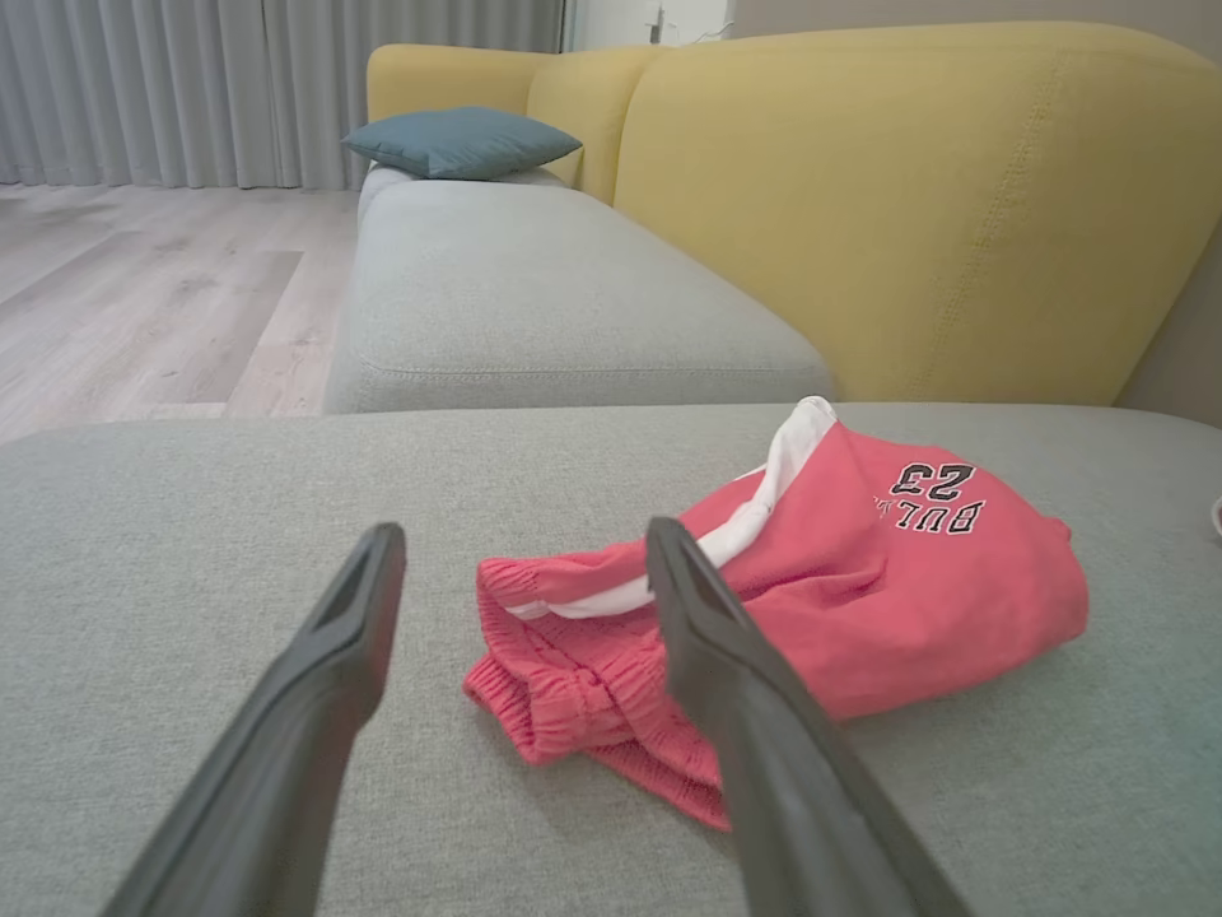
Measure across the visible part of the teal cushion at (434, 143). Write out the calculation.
Real size ≈ 65.9 cm
Edges: (344, 143), (581, 143)
Apparent size = 581 - 344 = 237 px
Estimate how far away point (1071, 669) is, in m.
0.26
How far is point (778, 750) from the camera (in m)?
0.07
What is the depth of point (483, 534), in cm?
31.5
